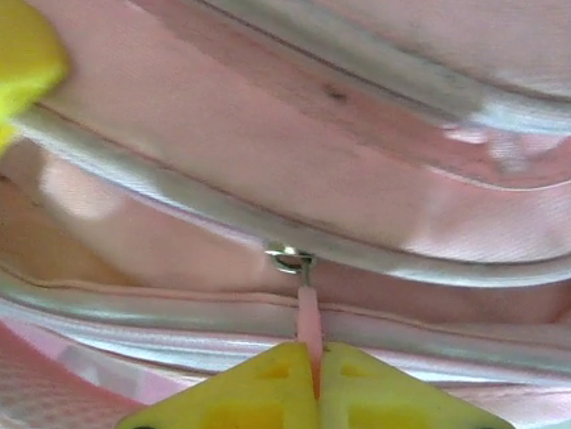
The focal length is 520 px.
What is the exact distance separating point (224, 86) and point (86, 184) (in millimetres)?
41

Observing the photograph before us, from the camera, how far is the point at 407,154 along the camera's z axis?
111mm

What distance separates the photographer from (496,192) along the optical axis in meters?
0.112

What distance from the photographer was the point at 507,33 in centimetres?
9.8

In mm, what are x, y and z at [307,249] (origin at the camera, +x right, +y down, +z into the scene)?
(5, 8, 115)

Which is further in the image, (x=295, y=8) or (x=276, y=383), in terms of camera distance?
(x=295, y=8)

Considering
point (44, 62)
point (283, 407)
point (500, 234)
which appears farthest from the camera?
point (500, 234)

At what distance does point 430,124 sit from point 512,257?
0.121 feet

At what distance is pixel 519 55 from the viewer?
3.86 inches

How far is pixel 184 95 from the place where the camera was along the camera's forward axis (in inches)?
4.42

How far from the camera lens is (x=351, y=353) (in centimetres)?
8.7

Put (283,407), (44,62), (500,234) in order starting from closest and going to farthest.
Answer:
1. (283,407)
2. (44,62)
3. (500,234)

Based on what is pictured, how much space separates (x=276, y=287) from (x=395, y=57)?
59 millimetres

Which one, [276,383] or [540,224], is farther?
[540,224]

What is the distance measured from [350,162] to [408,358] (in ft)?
0.153

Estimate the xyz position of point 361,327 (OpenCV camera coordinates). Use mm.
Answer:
(17, 25, 116)

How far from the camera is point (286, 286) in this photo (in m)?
0.123

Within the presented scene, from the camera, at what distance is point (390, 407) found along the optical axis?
0.238 ft

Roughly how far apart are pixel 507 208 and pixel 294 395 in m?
0.068

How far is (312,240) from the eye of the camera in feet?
0.374

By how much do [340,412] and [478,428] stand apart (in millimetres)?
17

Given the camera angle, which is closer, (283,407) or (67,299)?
(283,407)

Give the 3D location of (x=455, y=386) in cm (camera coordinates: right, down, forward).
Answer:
(4.2, 4.2, 12.6)
